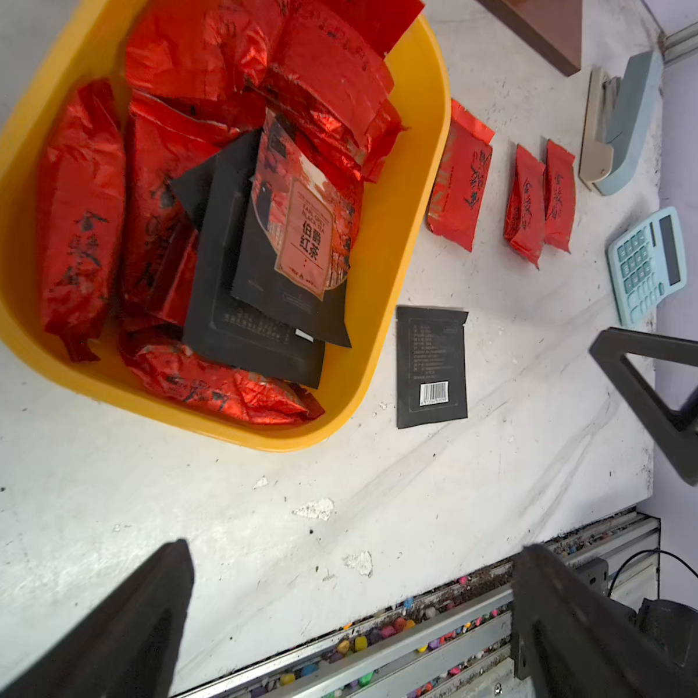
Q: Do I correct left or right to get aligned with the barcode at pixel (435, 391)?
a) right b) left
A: a) right
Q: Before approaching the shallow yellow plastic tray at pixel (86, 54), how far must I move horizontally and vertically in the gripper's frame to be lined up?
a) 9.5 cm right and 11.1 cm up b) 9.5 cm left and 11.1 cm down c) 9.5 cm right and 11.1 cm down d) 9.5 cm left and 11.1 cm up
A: d) 9.5 cm left and 11.1 cm up
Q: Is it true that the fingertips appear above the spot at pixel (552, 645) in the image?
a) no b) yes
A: b) yes
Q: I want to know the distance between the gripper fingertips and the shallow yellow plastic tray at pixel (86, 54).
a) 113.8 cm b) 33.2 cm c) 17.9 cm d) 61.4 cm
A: c) 17.9 cm
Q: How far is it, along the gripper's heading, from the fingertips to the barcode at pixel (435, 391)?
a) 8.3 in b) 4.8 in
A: a) 8.3 in
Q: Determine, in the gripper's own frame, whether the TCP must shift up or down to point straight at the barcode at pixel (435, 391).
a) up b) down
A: b) down
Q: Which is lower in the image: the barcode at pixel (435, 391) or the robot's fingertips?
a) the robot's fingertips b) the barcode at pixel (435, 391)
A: a) the robot's fingertips
